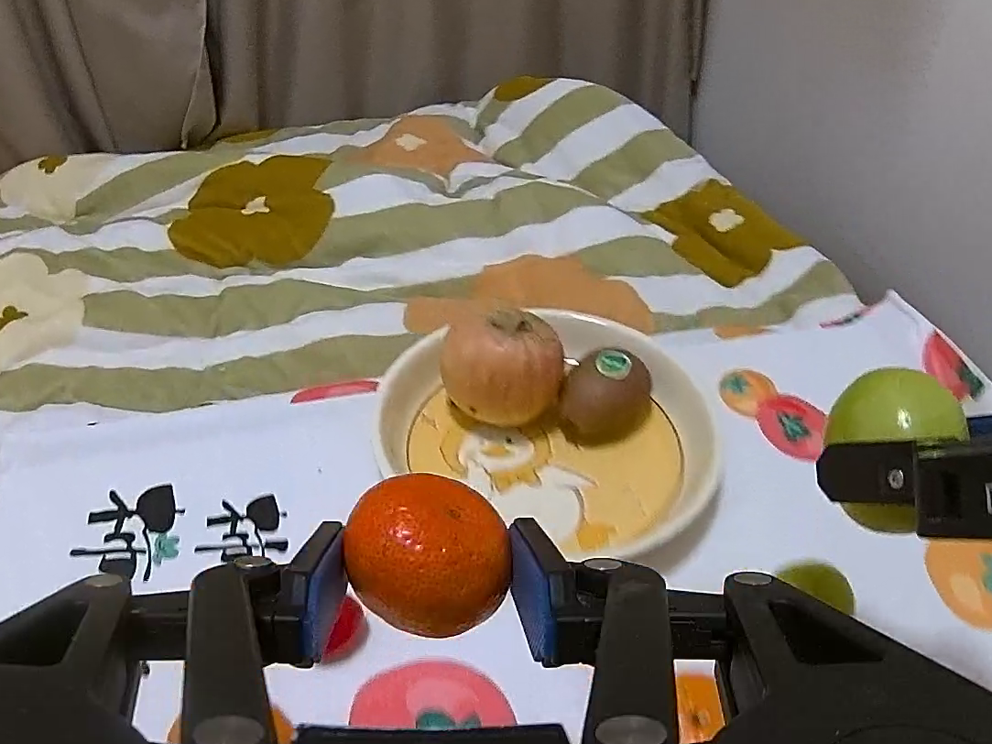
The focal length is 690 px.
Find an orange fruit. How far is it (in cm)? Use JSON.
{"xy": [427, 550], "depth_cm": 13.2}
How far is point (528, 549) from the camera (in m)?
0.127
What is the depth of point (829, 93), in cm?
95.2
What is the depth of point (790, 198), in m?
1.144
